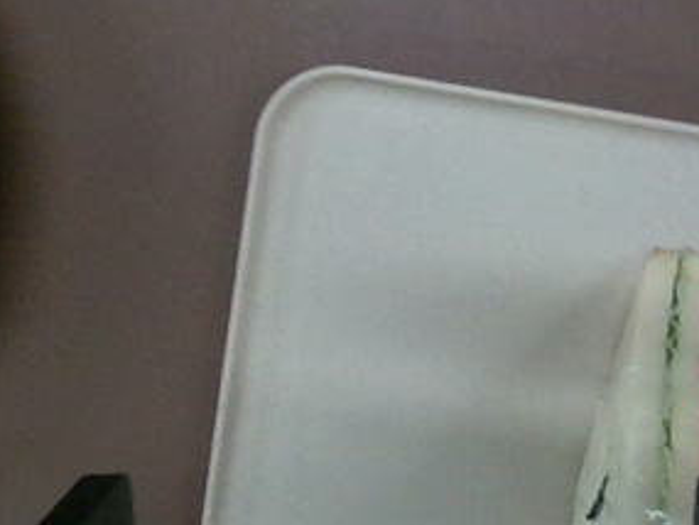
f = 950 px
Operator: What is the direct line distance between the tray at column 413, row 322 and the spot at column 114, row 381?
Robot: about 5.2 in
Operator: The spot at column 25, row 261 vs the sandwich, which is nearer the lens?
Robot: the sandwich
